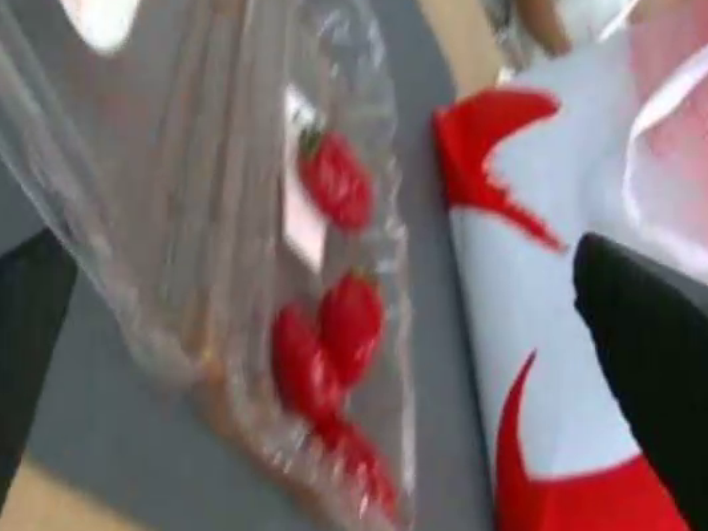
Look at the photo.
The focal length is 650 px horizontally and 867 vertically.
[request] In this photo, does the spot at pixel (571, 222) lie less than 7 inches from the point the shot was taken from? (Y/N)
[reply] N
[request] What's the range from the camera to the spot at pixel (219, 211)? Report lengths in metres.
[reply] 0.207 metres
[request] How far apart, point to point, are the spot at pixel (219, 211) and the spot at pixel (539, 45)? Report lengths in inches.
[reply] 74.2 inches
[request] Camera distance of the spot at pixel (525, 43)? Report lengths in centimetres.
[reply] 194.8 centimetres
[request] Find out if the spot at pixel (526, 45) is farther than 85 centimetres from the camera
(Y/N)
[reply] Y
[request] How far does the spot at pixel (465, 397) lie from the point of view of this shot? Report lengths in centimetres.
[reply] 38.0 centimetres
